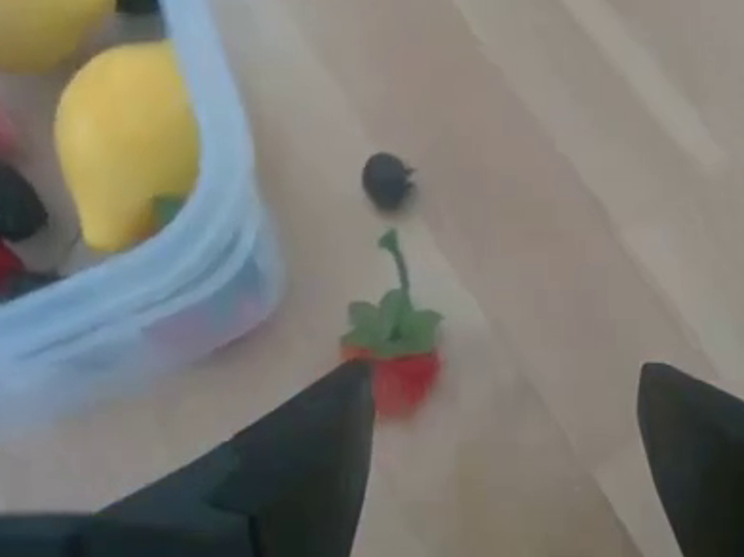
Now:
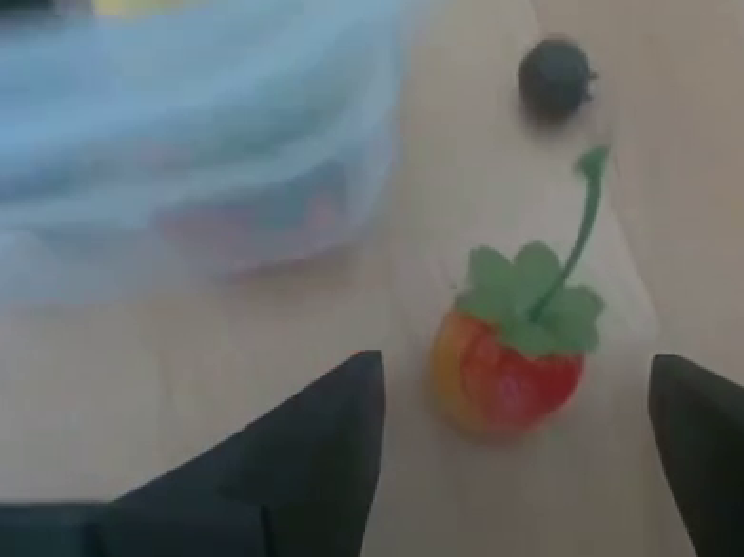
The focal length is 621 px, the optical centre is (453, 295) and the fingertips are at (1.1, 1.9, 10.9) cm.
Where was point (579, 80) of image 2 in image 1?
[400, 177]
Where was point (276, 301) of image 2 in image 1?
[227, 369]
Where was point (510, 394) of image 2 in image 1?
[391, 388]
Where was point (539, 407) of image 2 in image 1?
[415, 392]
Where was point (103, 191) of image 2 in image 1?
[101, 324]
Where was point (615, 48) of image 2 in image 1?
[425, 145]
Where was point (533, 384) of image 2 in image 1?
[402, 379]
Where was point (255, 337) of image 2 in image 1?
[218, 396]
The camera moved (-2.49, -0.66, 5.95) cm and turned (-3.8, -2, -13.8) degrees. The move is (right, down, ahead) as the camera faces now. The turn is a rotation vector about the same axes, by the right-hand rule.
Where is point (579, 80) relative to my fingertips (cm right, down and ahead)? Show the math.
In image 1: (400, 177)
Lens distortion: small
Corrected for the turn = (400, 177) rotated by (3.8, 2, 13.8) degrees = (456, 128)
Shift in x = 456 - 579 = -123 px
Pixels from centre = 456 - 453 = 3 px
Depth = (focal length · move right - pixels from centre · move ahead) / shift = (621 · (-2.49) - 3 · 5.95) / (-123) = (-1546.29 - 17.85) / (-123) = -1564.14 / (-123) = 12.7 cm
Right of the camera = (x - centre x) · depth / focal length = (579 - 453) · 12.7 / 621 = 2.6 cm
Down from the camera = (y - centre y) · depth / focal length = (80 - 295) · 12.7 / 621 = -4.4 cm
Offset = (right, down, depth) - fingertips = (2.6, -4.4, 12.7) - (1.1, 1.9, 10.9) = (1.5, -6.3, 1.8) cm
Is that point where the fingertips would close? no
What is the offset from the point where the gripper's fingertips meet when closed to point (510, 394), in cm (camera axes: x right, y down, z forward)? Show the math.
In image 1: (391, 388)
Lens distortion: small
Corrected for the turn = (391, 388) rotated by (3.8, 2, 13.8) degrees = (398, 332)
Shift in x = 398 - 510 = -112 px
Pixels from centre = 398 - 453 = -55 px
Depth = (focal length · move right - pixels from centre · move ahead) / shift = (621 · (-2.49) - (-55) · 5.95) / (-112) = (-1546.29 - (-327.25)) / (-112) = -1219.04 / (-112) = 10.9 cm
Right of the camera = (x - centre x) · depth / focal length = (510 - 453) · 10.9 / 621 = 1.0 cm
Down from the camera = (y - centre y) · depth / focal length = (394 - 295) · 10.9 / 621 = 1.7 cm
Offset = (right, down, depth) - fingertips = (1.0, 1.7, 10.9) - (1.1, 1.9, 10.9) = (-0.1, -0.2, 0.0) cm
Is that point where the fingertips would close? yes
